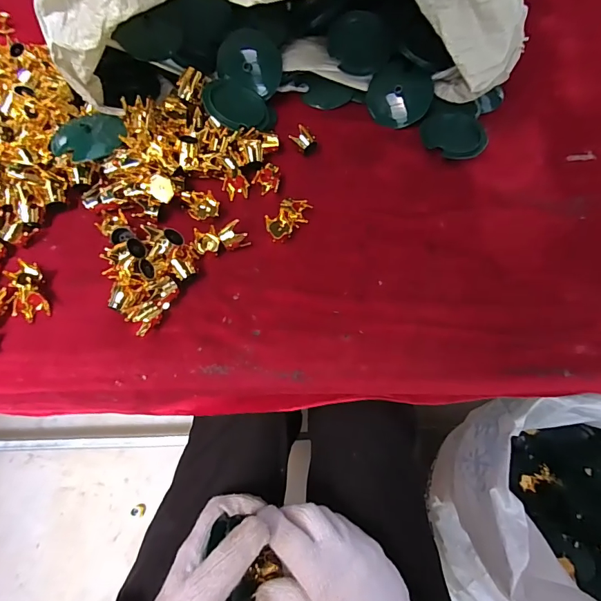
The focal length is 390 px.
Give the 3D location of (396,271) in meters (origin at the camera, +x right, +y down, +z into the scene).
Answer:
(0.095, -0.029, 0.391)

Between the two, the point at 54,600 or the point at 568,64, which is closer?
the point at 568,64

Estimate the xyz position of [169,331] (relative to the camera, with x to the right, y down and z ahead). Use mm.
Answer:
(-120, 29, 361)

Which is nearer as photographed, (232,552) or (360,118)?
(232,552)

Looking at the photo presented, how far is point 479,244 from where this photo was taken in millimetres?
404

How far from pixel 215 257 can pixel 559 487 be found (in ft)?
2.15

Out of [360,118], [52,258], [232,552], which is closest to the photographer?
[232,552]

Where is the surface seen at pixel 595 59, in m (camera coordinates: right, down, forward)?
(0.387, -0.317, 0.518)

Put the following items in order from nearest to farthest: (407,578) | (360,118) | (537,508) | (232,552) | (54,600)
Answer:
(232,552), (407,578), (360,118), (537,508), (54,600)

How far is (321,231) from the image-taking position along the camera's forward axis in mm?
410

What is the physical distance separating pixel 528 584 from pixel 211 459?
1.317 feet

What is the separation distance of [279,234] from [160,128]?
181 mm

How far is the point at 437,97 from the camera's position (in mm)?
477

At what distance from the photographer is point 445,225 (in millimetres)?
416

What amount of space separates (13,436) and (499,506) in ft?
3.73

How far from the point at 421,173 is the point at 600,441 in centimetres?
57.3

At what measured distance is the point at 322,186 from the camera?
0.43 meters

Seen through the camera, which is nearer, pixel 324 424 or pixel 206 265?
pixel 206 265

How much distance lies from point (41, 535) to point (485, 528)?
0.99 m

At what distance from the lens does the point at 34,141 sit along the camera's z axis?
0.43 meters

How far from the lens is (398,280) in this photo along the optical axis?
385 millimetres

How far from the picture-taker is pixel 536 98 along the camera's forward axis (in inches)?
19.35

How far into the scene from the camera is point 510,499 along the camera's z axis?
0.46m
